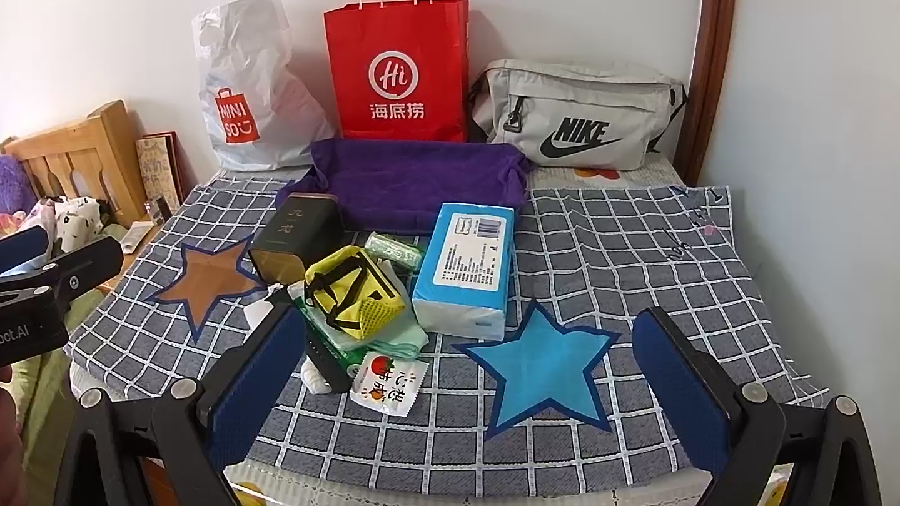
true width of the blue tissue pack ... 92 millimetres.
true distance the grey Nike waist bag at (560, 114) to the blue felt star at (543, 365) ... 417 millimetres.
farther from lens, the grey Nike waist bag or the blue felt star at (543, 365) ... The grey Nike waist bag.
